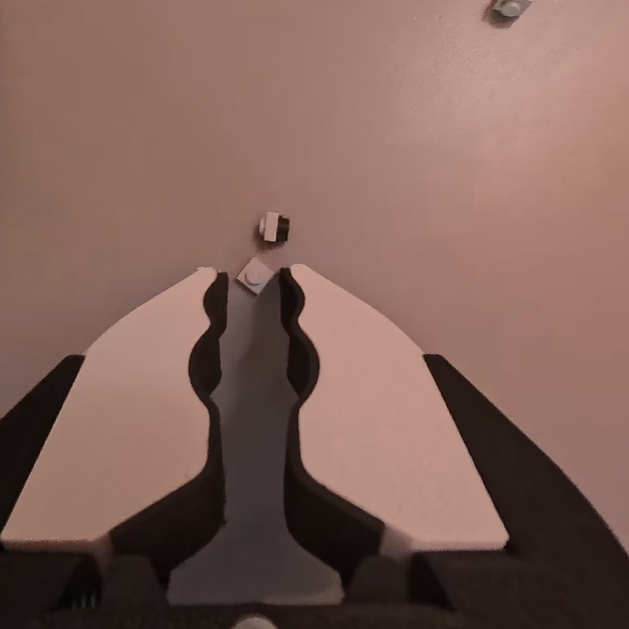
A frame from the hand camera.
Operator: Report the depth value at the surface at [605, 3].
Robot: 14.6 cm
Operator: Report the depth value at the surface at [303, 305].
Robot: 11.0 cm
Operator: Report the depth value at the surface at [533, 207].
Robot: 15.0 cm
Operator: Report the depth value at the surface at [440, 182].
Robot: 14.8 cm
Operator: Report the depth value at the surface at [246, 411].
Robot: 15.1 cm
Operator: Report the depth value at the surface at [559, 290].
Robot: 15.3 cm
